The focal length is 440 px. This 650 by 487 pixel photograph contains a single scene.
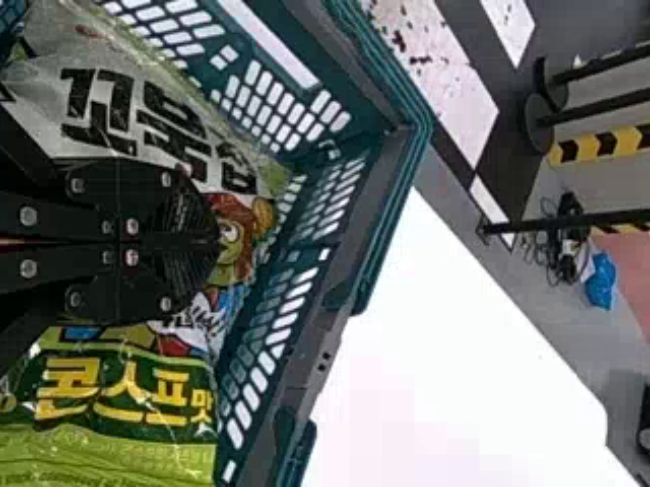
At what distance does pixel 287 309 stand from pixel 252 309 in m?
0.04

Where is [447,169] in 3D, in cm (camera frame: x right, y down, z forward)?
(50.4, -30.3, 176.8)

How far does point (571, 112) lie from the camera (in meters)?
2.08

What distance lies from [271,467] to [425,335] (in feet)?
1.06

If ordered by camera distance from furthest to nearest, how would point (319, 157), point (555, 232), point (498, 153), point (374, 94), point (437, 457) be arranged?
point (555, 232)
point (498, 153)
point (437, 457)
point (319, 157)
point (374, 94)

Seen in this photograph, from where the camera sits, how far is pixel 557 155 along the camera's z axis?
2.31 m

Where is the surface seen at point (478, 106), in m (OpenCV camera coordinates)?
(0.695, -0.621, 1.940)

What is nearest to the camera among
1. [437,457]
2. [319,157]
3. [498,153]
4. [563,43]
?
[319,157]

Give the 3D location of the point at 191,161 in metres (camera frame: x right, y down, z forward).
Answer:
(-0.084, -0.052, 0.286)

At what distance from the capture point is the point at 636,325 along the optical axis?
3.13 metres

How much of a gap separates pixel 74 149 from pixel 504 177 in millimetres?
2082

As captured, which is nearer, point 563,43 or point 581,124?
point 581,124

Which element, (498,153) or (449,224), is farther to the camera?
(498,153)

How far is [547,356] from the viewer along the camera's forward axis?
25.81 inches

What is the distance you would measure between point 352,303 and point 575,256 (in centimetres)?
254.4

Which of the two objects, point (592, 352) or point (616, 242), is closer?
point (592, 352)

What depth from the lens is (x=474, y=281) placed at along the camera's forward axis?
544 mm

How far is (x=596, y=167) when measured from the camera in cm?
224.4

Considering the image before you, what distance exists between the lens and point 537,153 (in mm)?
2248

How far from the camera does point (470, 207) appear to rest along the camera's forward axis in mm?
1847

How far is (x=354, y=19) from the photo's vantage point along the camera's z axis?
207mm

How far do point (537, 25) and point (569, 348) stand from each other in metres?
1.83

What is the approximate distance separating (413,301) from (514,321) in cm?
21.9
